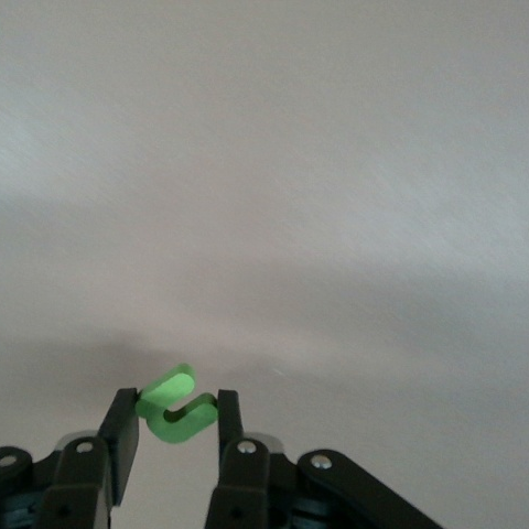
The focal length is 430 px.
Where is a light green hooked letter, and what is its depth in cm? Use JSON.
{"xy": [166, 391], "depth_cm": 14.8}
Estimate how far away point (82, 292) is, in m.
0.208
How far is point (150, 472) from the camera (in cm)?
21.8
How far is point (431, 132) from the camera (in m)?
0.199
